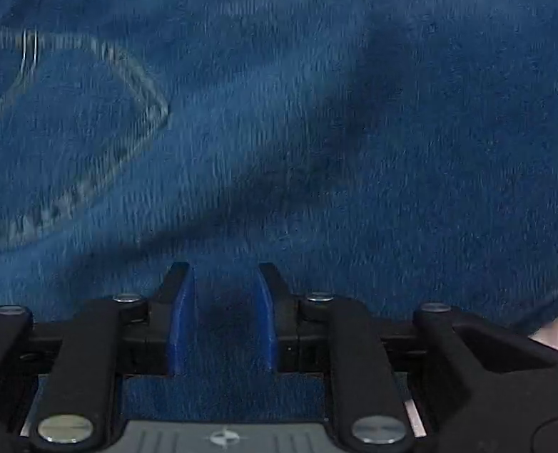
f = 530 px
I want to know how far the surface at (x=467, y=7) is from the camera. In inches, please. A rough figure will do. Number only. 10
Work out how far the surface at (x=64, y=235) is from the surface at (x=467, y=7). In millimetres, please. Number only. 222
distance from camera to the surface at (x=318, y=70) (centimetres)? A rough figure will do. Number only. 22
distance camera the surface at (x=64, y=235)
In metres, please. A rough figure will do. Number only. 0.19
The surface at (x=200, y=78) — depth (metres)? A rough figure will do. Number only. 0.23
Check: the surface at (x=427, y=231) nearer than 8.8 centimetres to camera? no
